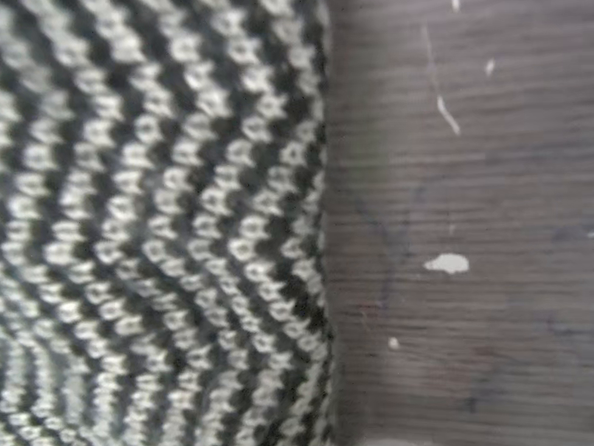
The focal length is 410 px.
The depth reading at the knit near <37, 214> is 8.5cm.
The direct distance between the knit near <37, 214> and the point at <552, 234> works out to 10.1cm.
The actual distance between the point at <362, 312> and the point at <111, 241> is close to 5.5cm.
